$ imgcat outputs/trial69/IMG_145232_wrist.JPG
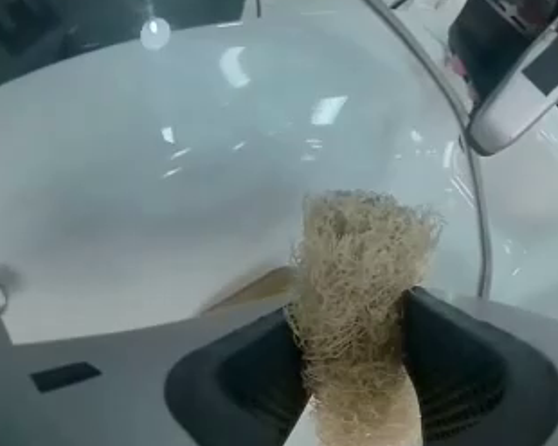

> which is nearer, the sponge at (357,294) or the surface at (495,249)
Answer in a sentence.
Between the sponge at (357,294) and the surface at (495,249), the one that comes first in depth is the sponge at (357,294).
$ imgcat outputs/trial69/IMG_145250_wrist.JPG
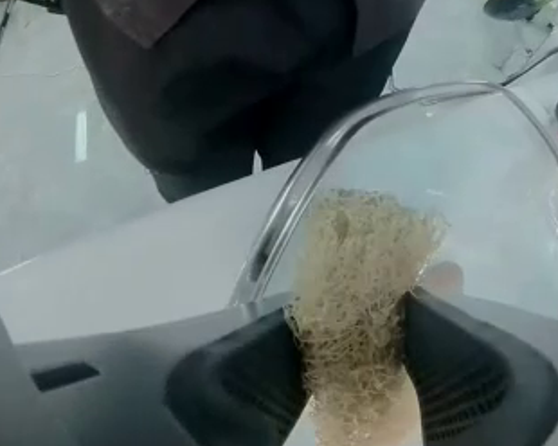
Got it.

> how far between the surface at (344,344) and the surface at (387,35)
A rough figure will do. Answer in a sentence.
Measured in 3D, the distance from the surface at (344,344) to the surface at (387,35) is 24 cm.
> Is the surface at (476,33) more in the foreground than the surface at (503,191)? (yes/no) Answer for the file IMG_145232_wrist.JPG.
Yes
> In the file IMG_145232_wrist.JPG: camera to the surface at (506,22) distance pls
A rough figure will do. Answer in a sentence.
Seen from the camera, the surface at (506,22) lies at a depth of 11 cm.
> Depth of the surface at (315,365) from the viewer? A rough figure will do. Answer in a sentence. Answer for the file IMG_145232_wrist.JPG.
In camera coordinates, the surface at (315,365) has a depth of 10 cm.
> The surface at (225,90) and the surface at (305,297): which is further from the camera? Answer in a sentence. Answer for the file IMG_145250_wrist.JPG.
Of the surface at (225,90) and the surface at (305,297), the more remote from the camera is the surface at (225,90).
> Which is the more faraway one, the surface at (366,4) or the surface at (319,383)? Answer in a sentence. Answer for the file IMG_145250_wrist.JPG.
Comparing how far the surface at (366,4) and the surface at (319,383) are from the camera, the farther is the surface at (366,4).
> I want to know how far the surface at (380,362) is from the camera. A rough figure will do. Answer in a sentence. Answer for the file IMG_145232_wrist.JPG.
In camera coordinates, the surface at (380,362) has a depth of 10 cm.
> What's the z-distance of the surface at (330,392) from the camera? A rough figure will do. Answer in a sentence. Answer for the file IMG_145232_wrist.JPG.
The estimated depth of the surface at (330,392) from the camera is 10 cm.
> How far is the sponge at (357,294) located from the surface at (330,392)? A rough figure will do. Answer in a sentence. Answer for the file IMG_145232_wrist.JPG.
The distance separating the sponge at (357,294) and the surface at (330,392) is roughly 5 cm.
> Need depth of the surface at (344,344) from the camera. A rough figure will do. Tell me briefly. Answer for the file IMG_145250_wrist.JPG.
The surface at (344,344) sits 9 cm from the camera.
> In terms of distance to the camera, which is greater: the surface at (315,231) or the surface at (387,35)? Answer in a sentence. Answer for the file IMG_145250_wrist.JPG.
Ranking the surface at (315,231) and the surface at (387,35) by depth, the farther comes out as the surface at (387,35).
